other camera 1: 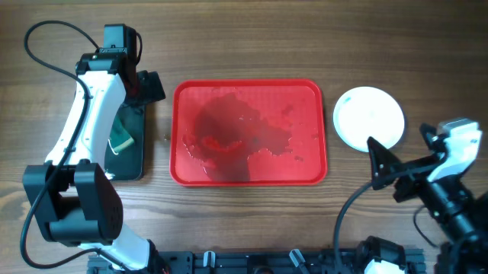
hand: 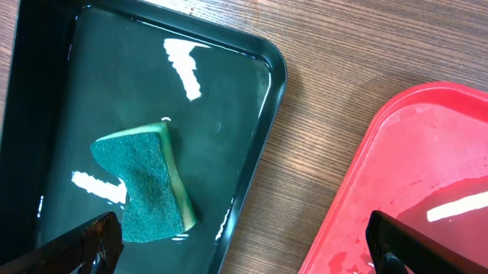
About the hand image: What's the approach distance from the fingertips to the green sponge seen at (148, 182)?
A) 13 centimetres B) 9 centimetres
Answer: B
